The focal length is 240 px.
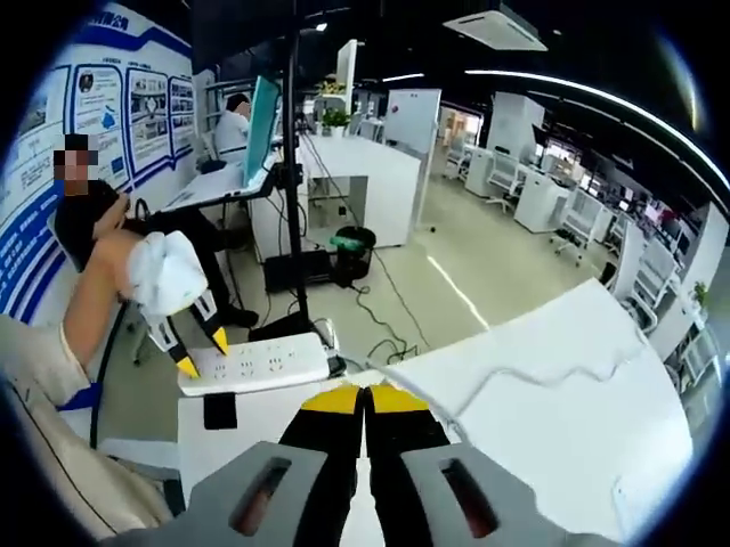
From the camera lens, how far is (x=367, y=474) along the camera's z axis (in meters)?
0.201

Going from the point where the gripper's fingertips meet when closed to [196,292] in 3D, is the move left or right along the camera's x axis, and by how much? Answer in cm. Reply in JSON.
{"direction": "left", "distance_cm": 16.6}

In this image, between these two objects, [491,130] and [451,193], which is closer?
[451,193]

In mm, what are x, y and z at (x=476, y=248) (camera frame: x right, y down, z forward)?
(1079, -269, 2134)

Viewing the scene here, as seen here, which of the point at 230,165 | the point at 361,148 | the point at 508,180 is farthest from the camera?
the point at 508,180

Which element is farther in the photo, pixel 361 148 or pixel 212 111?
pixel 212 111

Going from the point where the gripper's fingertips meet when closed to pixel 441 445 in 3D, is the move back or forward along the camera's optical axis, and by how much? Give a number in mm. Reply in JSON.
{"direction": "back", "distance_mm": 71}

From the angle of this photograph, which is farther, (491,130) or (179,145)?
(491,130)

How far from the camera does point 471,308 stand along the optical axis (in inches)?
59.08

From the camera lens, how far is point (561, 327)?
390 mm

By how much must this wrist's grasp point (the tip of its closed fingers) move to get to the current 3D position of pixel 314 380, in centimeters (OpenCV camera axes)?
(-7.8, 8.2, 16.7)

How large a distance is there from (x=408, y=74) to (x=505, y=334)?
5426 millimetres

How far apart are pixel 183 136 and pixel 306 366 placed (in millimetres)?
3618

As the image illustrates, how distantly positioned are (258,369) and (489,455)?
1.075ft

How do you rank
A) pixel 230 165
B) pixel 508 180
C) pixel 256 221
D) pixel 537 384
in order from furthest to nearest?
pixel 508 180 > pixel 256 221 > pixel 230 165 > pixel 537 384

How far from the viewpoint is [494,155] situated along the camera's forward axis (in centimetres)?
283.8

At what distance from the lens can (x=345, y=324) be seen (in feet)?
4.389

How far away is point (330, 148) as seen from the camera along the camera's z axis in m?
1.753

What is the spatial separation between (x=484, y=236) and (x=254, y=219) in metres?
2.232

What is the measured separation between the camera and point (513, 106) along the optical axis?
3.650 m

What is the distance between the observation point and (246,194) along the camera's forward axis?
0.455 metres

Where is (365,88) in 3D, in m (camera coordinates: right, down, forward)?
(0.028, -3.944, 3.887)

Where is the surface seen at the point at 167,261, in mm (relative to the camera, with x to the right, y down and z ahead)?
(-169, -13, 155)

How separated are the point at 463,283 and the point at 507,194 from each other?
7.661 feet

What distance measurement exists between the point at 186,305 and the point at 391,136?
101.08 inches

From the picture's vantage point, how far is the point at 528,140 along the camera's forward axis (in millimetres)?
3735

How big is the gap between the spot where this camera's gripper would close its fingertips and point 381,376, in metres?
0.199
